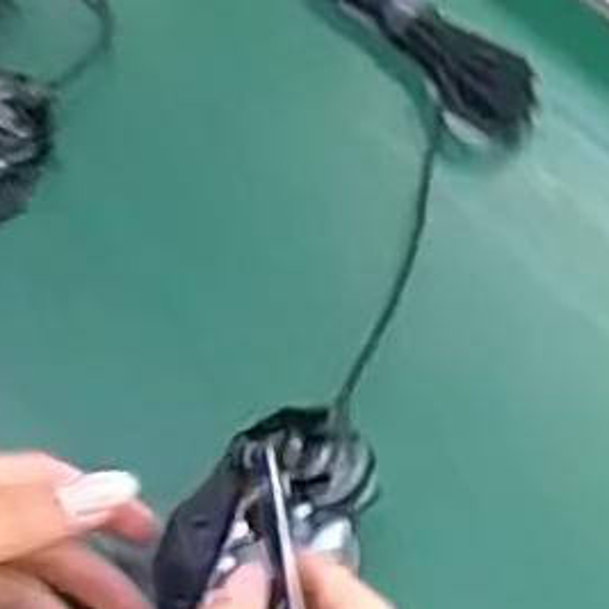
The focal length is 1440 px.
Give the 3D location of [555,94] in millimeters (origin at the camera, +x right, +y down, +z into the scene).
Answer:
(99, -83, 595)

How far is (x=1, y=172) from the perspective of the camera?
54.5 cm

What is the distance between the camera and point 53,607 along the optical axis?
1.443 feet

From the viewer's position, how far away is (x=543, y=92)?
590 millimetres

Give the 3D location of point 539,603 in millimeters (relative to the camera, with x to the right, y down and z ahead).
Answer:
(77, 98, 470)

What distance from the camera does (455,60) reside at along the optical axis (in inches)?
23.37

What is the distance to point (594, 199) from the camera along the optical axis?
21.88 inches

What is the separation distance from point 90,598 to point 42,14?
259 mm

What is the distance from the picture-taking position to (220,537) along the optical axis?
43.1cm

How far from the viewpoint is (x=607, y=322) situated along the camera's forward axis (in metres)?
0.524

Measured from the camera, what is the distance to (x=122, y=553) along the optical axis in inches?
18.03

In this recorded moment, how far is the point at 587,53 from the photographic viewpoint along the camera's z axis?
61.3 cm

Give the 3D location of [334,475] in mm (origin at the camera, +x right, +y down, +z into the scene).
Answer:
(9, 53, 449)
